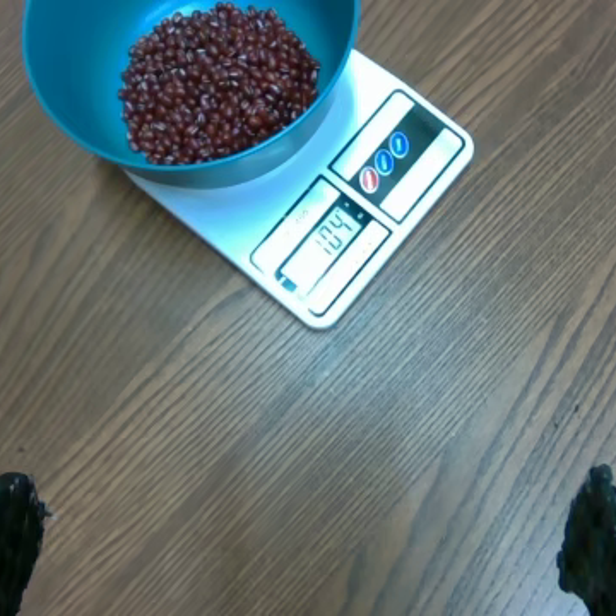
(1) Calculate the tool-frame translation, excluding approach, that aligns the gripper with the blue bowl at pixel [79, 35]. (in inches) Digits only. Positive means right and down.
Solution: (-5.0, -2.9)
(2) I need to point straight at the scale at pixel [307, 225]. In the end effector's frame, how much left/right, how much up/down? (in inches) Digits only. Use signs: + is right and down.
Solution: (-0.1, 1.1)
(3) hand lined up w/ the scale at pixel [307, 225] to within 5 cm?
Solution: yes
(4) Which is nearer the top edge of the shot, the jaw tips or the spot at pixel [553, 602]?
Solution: the jaw tips
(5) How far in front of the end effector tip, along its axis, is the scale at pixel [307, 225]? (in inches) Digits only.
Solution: 9.7
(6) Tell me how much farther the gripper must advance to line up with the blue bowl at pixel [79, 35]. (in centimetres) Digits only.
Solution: 26.8
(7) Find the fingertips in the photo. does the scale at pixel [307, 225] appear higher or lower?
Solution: higher
